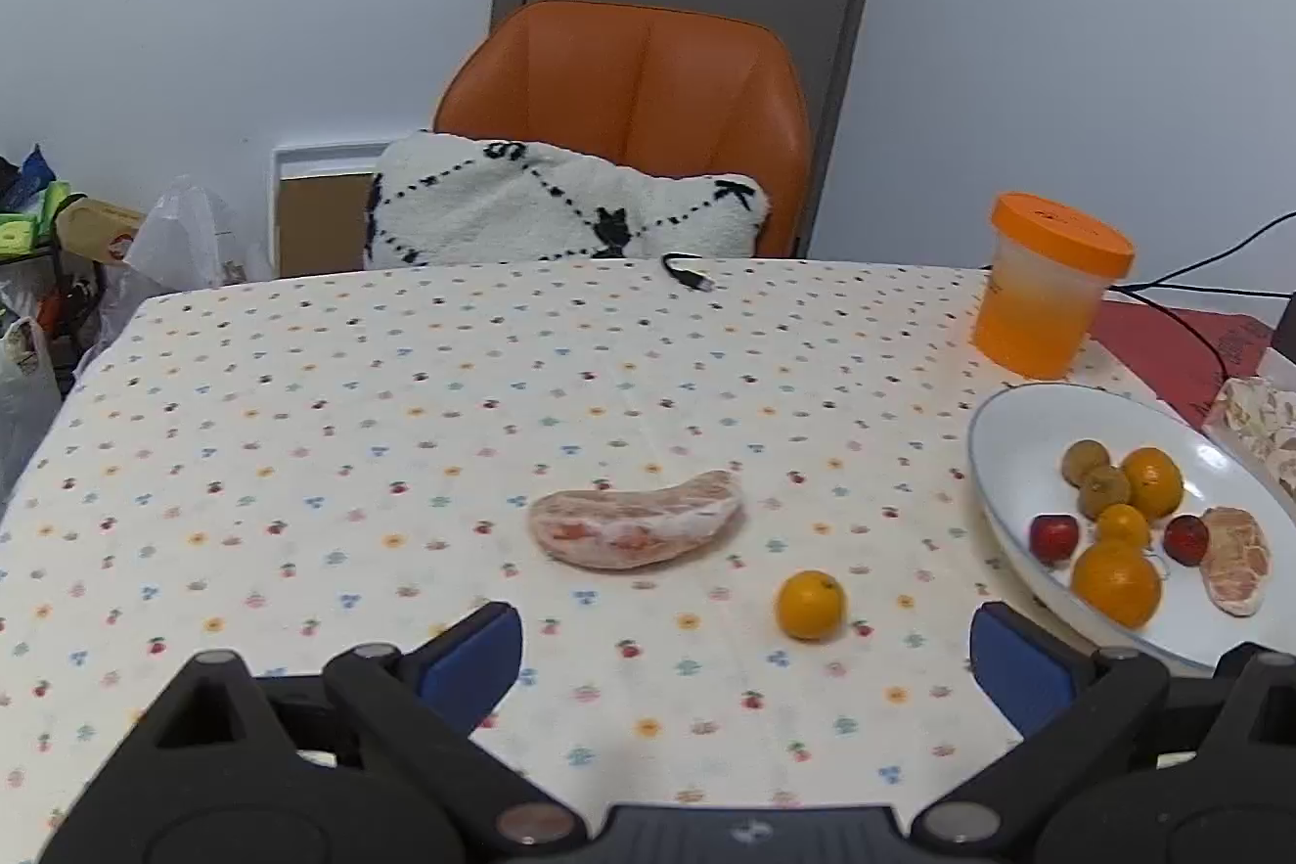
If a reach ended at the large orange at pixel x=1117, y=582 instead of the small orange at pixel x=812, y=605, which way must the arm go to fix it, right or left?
Left

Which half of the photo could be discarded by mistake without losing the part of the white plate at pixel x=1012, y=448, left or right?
Left

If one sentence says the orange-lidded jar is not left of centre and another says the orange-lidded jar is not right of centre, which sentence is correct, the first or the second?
The first

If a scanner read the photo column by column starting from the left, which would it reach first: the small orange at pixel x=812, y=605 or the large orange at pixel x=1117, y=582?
The small orange

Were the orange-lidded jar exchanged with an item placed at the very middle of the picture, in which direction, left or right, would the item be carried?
Right

